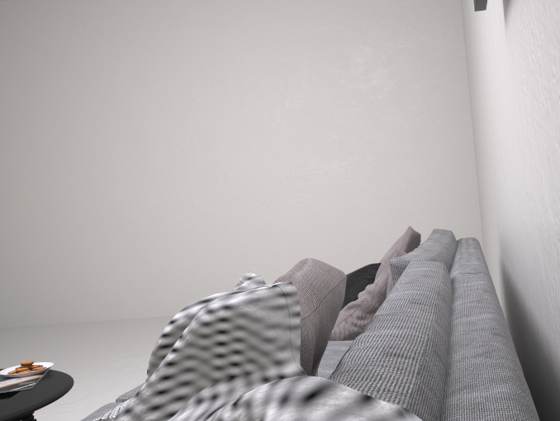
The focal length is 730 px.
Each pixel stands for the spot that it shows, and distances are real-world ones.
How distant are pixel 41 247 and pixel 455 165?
4095 millimetres

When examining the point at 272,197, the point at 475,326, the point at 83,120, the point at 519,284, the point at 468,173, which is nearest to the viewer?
the point at 475,326

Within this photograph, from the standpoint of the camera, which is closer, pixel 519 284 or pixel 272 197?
pixel 519 284

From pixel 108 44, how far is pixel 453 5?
3313mm

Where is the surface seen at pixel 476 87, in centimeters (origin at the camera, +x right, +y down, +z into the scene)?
(118, -74, 431)

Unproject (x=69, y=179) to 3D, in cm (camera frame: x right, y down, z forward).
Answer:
(-203, -31, 737)

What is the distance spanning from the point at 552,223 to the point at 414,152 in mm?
5482

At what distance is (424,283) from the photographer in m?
1.41

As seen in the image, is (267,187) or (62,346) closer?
(62,346)

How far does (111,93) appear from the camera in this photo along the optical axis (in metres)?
7.24

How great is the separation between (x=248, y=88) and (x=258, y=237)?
1405mm

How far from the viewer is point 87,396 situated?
412 centimetres

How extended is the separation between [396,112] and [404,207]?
86 centimetres

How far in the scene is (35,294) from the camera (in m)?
7.49

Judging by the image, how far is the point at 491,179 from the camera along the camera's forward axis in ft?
10.7

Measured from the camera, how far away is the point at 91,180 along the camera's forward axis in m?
7.31

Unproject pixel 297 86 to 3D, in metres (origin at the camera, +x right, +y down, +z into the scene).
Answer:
(0.17, -1.15, 6.79)

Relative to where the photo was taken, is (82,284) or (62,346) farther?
(82,284)

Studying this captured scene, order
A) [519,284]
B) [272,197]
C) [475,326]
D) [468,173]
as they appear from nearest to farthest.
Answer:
[475,326] → [519,284] → [468,173] → [272,197]

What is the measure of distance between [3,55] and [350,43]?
3467 millimetres

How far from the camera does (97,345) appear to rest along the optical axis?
5.85m

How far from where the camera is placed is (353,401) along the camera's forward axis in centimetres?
52

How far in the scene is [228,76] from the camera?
6952 millimetres
